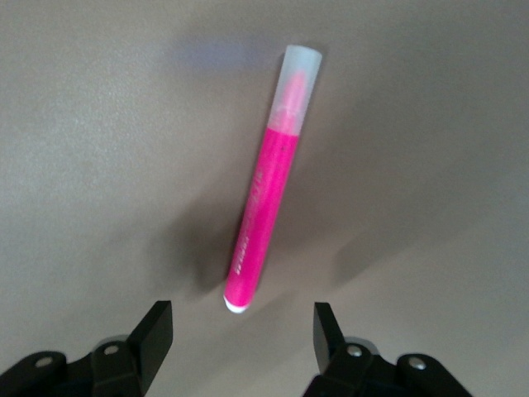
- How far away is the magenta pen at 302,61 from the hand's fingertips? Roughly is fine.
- 0.12 metres.
